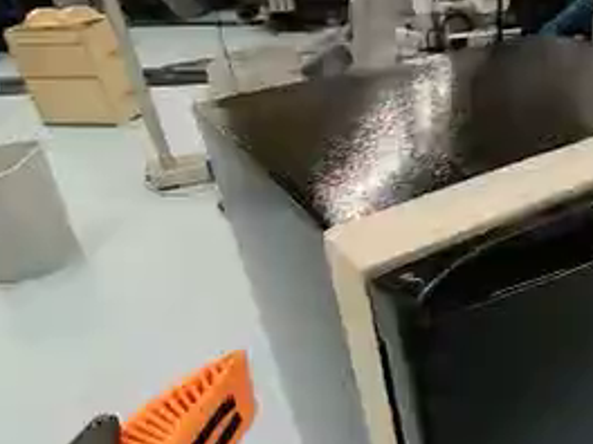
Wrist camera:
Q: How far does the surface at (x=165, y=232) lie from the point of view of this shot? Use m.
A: 2.282
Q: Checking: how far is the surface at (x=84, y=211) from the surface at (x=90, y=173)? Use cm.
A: 49.2
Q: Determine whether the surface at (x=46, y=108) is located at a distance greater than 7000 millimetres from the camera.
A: Nope.
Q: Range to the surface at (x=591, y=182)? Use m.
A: 0.284
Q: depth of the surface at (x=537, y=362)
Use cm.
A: 27.6
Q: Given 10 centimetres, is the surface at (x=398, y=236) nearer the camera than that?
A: Nope.
